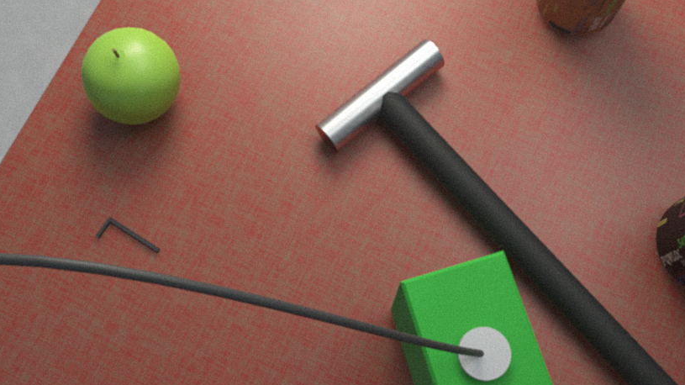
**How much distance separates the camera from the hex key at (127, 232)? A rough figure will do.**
About 562 millimetres.

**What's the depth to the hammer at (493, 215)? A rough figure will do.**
About 538 millimetres.

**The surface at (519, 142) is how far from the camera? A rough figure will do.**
About 580 millimetres.

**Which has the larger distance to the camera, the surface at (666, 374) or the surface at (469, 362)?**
The surface at (666, 374).

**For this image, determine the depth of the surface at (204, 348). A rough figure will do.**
About 540 millimetres.

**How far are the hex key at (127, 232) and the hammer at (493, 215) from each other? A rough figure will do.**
About 274 millimetres.

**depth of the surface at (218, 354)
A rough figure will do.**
About 539 millimetres.

